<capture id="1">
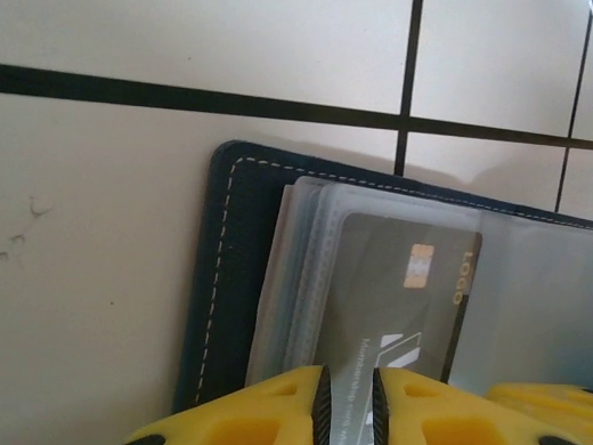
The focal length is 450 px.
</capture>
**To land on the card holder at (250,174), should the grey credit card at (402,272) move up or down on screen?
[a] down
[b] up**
b

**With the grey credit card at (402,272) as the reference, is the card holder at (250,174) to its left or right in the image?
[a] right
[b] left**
b

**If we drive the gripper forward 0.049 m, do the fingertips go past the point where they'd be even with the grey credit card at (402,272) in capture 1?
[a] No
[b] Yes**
b

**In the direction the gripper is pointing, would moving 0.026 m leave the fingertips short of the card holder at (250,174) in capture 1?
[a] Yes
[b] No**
b

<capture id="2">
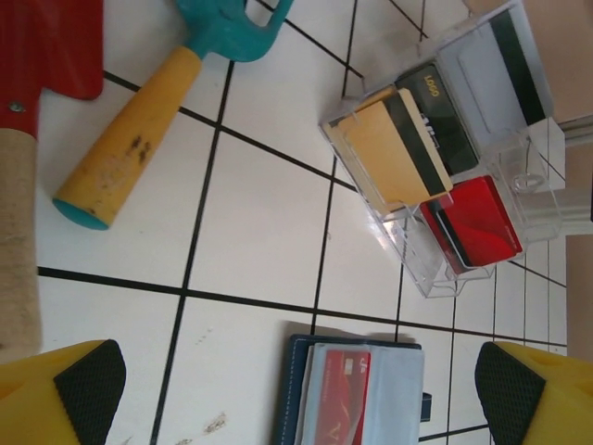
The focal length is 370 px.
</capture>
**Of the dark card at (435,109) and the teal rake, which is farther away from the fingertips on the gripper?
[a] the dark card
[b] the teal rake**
a

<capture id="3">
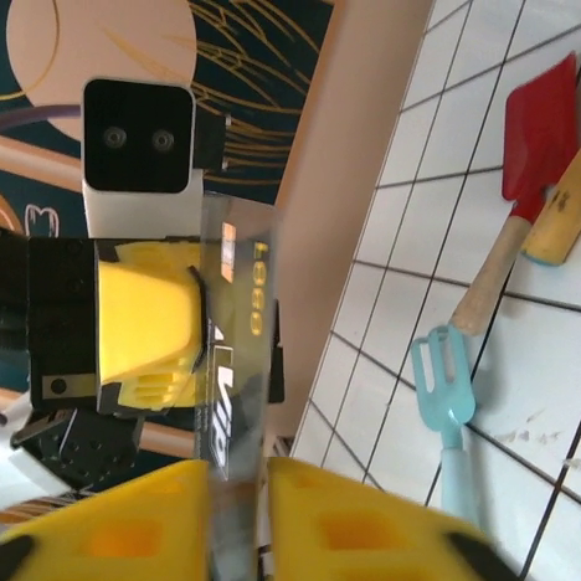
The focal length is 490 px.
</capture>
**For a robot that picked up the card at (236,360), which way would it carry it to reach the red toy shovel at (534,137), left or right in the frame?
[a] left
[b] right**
b

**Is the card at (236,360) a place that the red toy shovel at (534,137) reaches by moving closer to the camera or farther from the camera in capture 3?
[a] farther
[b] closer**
b

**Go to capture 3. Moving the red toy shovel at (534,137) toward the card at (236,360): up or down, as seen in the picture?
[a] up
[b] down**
b

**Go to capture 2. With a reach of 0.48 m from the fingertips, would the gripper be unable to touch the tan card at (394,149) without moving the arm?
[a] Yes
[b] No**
b

